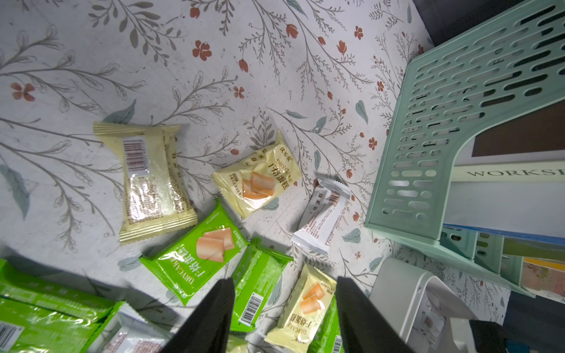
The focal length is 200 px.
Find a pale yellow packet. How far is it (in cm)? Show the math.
Location: (301, 319)
Endpoints: (286, 302), (322, 321)
Size in pixels = √((322 − 286)² + (321 − 302)²) = 41 px
Actual size ≈ 4.6 cm
Depth = focal length × actual size ÷ size in pixels = 200 × 4.6 ÷ 41 = 22.4 cm
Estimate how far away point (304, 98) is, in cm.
23.3
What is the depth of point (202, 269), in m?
0.169
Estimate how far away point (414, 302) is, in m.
0.238
